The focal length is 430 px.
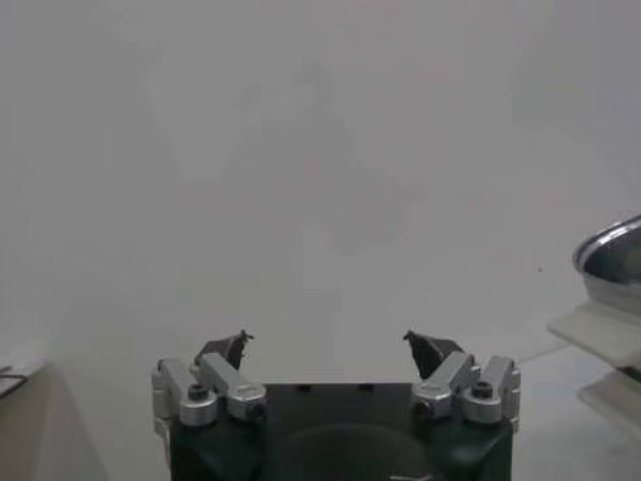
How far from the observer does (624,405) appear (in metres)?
0.301

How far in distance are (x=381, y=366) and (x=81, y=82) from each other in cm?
59.2

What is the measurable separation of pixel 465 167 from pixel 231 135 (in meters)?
0.341

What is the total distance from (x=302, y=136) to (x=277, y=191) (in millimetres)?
85

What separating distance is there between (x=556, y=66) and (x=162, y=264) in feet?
2.097

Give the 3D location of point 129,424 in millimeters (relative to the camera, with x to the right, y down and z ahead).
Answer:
(-291, 279, 640)

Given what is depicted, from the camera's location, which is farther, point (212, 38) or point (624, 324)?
point (212, 38)

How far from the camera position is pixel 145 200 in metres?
0.598

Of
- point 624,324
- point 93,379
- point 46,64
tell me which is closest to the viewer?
point 624,324

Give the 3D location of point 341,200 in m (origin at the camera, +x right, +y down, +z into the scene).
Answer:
(0.030, -0.058, 0.624)

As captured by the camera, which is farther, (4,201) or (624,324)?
(4,201)

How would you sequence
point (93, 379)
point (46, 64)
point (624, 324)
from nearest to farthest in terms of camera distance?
point (624, 324) → point (46, 64) → point (93, 379)

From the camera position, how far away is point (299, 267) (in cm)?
63.1

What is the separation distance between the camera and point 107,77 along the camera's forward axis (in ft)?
1.880

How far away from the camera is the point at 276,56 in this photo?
59.1 cm

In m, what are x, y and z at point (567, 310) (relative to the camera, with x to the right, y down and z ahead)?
(0.381, 0.108, 0.672)

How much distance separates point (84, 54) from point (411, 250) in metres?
0.533

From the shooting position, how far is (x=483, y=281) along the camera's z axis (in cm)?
65.9

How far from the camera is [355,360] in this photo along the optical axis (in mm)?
657

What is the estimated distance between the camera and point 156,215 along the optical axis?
60.2cm

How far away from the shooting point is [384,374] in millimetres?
665

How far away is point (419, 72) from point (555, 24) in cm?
20.9
